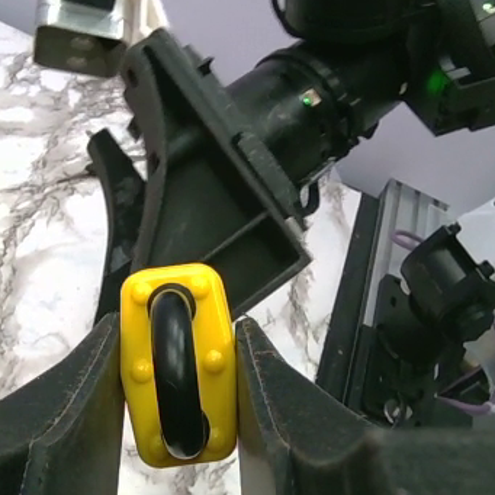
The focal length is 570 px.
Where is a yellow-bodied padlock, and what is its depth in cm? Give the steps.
Pixel: (176, 320)
Endpoints: (173, 266), (182, 465)
Size in the image = √((182 - 173)² + (465 - 266)²) = 199 px
True size ≈ 4.3 cm
Distance = focal length × true size / size in the image = 570 × 4.3 / 199 = 12.3 cm
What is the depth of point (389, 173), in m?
0.806
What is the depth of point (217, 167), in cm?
21.2
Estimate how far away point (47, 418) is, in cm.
8.3
